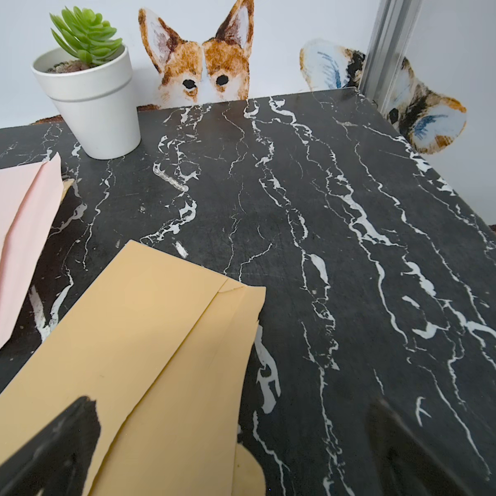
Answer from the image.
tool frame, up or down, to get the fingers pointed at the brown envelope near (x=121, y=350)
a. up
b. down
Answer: b
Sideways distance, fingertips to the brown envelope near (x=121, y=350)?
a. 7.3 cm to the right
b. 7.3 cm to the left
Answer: b
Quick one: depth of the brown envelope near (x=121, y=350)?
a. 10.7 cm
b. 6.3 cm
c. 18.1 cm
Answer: c
